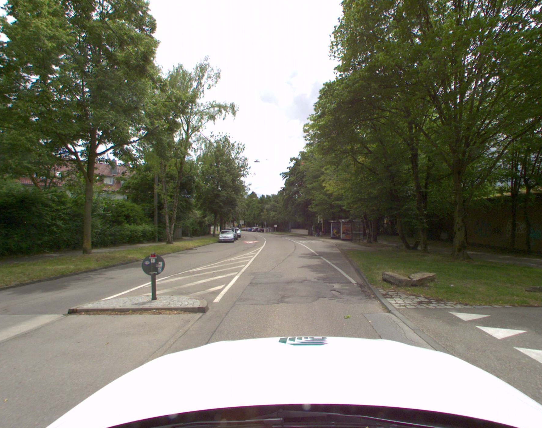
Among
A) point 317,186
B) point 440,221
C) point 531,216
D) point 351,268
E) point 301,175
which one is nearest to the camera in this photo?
point 351,268

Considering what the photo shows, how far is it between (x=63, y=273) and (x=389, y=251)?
1613 centimetres

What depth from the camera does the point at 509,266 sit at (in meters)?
10.6

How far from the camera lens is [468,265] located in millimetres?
10610

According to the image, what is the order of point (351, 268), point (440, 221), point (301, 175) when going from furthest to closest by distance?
point (301, 175) > point (440, 221) > point (351, 268)

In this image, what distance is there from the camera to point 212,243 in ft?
106

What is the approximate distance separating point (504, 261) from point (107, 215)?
78.6 ft

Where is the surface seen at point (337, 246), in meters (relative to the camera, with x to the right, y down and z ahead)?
(5.28, 2.53, 22.63)

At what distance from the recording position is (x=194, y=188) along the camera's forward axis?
33754 mm

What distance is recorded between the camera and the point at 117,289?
25.4ft

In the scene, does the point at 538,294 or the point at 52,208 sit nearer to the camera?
the point at 538,294

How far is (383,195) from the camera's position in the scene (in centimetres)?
1805

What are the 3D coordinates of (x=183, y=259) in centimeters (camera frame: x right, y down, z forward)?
(-432, 229, 1522)

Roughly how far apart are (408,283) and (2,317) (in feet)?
26.4

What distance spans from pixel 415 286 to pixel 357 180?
15180 mm

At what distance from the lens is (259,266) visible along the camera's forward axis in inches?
466

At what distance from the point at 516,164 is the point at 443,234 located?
44.7ft

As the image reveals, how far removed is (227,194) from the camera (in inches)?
1570

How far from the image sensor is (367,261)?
39.6 ft

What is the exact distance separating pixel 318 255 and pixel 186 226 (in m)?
30.8

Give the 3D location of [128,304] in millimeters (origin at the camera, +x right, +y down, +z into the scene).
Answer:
(-2648, 1691, 5771)

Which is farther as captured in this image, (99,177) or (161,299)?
(99,177)

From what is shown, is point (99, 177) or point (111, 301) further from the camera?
point (99, 177)
